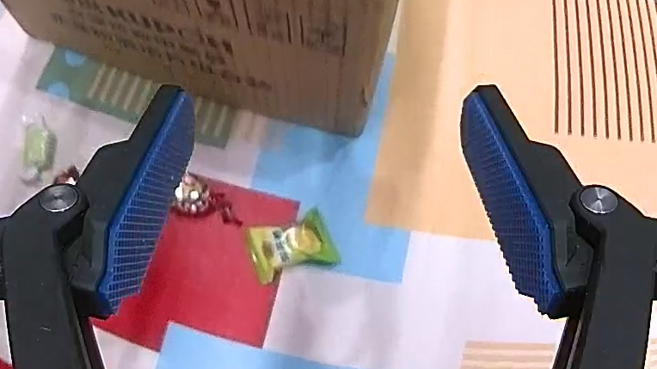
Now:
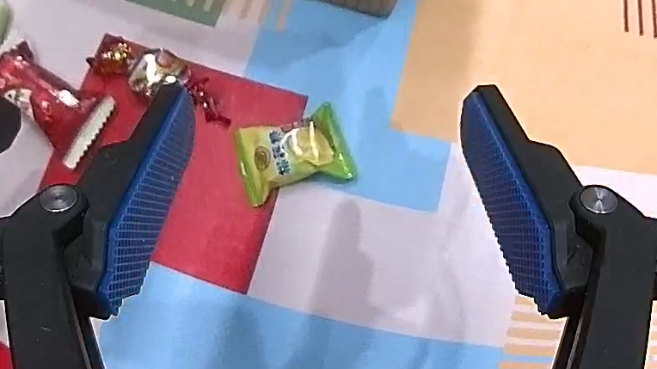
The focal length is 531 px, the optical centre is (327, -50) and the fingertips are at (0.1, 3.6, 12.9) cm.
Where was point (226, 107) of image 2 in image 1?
[238, 211]
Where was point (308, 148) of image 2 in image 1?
[302, 241]
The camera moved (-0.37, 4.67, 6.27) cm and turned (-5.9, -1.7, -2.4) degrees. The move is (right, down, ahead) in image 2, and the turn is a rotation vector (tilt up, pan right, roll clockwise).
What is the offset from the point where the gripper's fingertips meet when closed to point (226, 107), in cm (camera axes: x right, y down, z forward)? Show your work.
In image 1: (238, 211)
Lens distortion: too large to triangulate
Estimated depth: about 20.8 cm
Right of the camera: about -4.1 cm
Down from the camera: about 6.4 cm
Offset = (right, down, depth) - fingertips = (-4.1, 6.4, 20.8) - (0.1, 3.6, 12.9) = (-4.2, 2.8, 7.9) cm
Is that point where the fingertips would close? no
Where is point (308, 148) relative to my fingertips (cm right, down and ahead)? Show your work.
In image 1: (302, 241)
Lens distortion: too large to triangulate
Estimated depth: about 18.7 cm
Right of the camera: about -0.7 cm
Down from the camera: about 7.3 cm
Offset = (right, down, depth) - fingertips = (-0.7, 7.3, 18.7) - (0.1, 3.6, 12.9) = (-0.8, 3.7, 5.8) cm
Is that point where the fingertips would close? no
